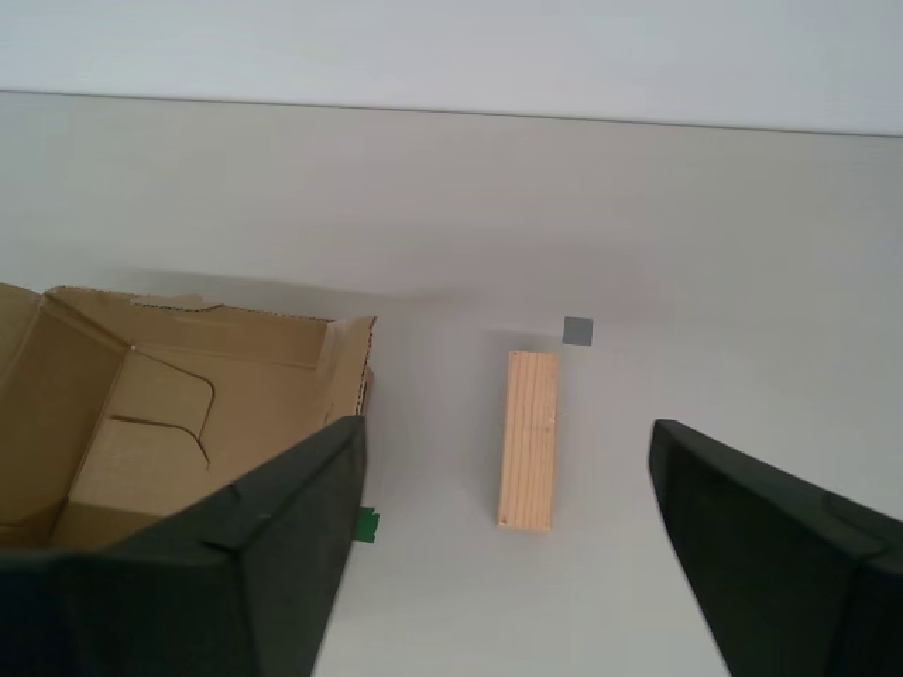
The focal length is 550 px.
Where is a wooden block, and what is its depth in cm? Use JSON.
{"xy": [531, 419], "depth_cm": 38.5}
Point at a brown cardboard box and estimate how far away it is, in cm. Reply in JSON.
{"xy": [143, 402], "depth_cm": 46.7}
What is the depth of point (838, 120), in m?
0.517
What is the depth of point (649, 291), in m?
0.488
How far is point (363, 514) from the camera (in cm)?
42.9
